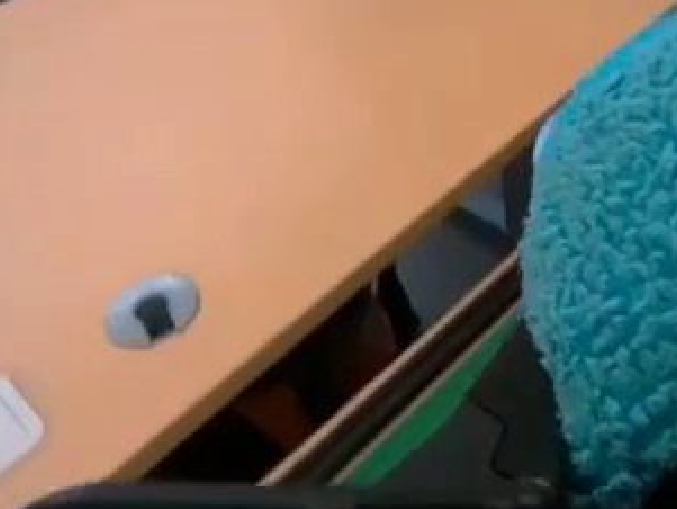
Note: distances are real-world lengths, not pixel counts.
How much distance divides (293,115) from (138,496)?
30.60 inches

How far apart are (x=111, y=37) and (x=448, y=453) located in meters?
1.002

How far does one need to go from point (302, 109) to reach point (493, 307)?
338 millimetres

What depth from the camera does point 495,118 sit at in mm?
742

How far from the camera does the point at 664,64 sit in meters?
0.067

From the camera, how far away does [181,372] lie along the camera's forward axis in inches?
23.37

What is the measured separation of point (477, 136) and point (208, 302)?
1.003 ft

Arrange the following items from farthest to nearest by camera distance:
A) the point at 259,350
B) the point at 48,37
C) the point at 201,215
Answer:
the point at 48,37
the point at 201,215
the point at 259,350

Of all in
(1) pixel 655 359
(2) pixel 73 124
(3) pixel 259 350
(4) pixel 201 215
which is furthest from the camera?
(2) pixel 73 124

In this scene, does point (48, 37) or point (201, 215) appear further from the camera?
point (48, 37)

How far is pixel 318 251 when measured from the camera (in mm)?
657

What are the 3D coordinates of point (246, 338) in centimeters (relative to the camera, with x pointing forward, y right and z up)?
(60.4, -6.9, -6.6)

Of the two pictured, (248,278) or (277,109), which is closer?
(248,278)

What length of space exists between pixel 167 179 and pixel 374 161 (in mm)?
203

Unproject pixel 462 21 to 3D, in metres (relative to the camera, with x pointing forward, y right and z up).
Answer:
(0.878, 0.152, 0.288)

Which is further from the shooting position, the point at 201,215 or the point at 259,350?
the point at 201,215

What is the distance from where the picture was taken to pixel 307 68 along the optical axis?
85.8 centimetres

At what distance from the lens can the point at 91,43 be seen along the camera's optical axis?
3.182ft

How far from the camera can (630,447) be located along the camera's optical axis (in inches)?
2.74

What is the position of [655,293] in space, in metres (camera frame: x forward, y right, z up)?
(0.066, 0.031, -0.004)

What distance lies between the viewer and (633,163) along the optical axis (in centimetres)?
6.9

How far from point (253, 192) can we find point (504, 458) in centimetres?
67.3

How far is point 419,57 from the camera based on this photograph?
842 millimetres
